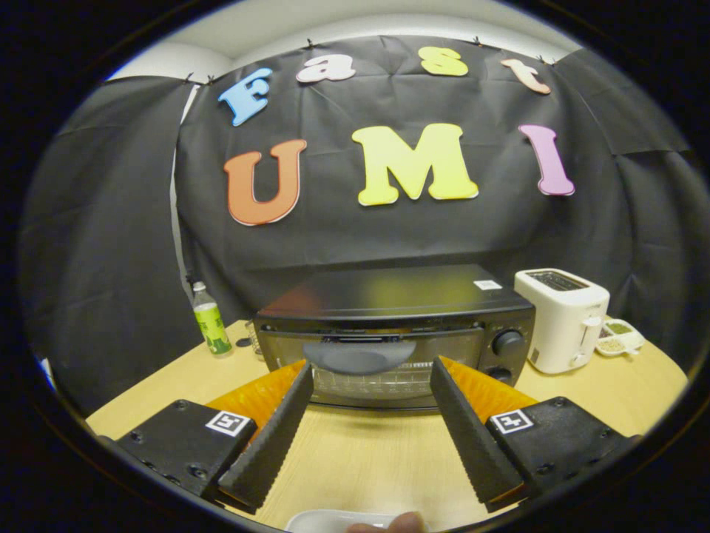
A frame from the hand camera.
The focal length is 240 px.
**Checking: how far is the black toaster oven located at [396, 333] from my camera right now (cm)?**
~22.8 cm

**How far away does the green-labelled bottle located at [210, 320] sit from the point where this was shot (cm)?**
~44.1 cm

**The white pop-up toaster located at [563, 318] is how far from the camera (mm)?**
~233 mm

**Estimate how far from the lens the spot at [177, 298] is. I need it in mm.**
~683 mm

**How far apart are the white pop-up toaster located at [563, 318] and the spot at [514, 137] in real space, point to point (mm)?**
~682 mm

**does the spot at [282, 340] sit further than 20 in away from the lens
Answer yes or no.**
no

